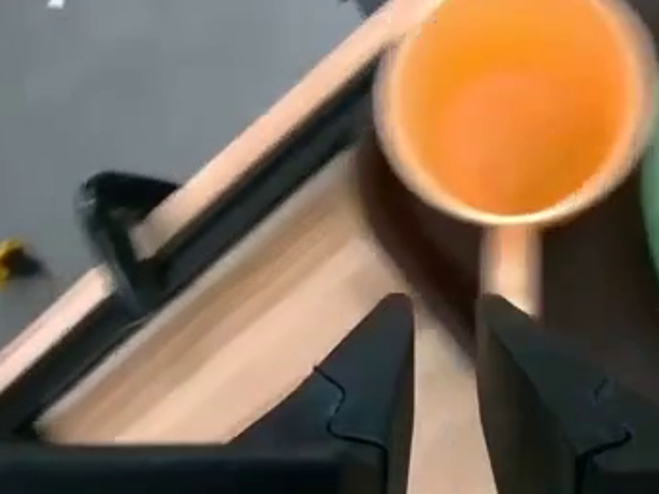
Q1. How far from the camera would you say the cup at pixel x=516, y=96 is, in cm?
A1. around 25.3 cm

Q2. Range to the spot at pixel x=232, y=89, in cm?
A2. around 133.4 cm

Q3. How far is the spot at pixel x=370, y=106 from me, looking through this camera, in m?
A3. around 0.289 m

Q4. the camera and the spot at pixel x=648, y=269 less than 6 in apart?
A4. no

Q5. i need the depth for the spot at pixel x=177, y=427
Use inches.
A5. around 13.5 in

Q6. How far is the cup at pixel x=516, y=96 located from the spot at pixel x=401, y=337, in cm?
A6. around 19.5 cm

